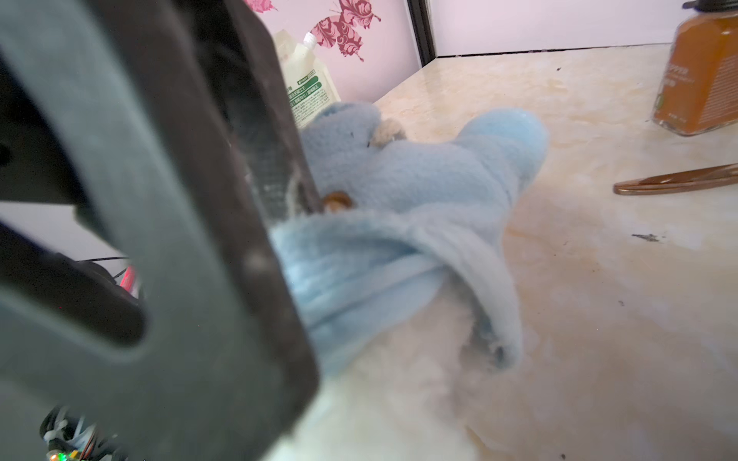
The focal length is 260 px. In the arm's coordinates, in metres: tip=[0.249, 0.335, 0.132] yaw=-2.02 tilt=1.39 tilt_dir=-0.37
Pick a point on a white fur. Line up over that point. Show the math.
White fur: pixel (383, 412)
Going straight down, the gripper lands at: (429, 452)
Gap right in the picture ≈ 0.016 m, ignoring height (the point only appears left of the landing spot because of the viewpoint)
Gap up in the picture ≈ -0.022 m, ignoring height (the point only appears above the landing spot because of the viewpoint)
Picture right, in the arm's axes = (cos(yaw), sin(yaw)) = (cos(-2.02), sin(-2.02)) = (-0.434, -0.901)
Picture up, in the arm's axes = (-sin(yaw), cos(yaw)) = (0.901, -0.434)
Move = gap right · picture right + gap up · picture up = 0.016 · (-0.434, -0.901) + (-0.022) · (0.901, -0.434) = (-0.027, -0.005) m
Target = tip + move = (0.249, 0.335) + (-0.027, -0.005) = (0.222, 0.330) m
Length of the move = √((-0.027)² + (-0.005)²) = 0.027 m
Lined up to begin with (within 0.02 m)? 0.027 ≥ 0.02, so no
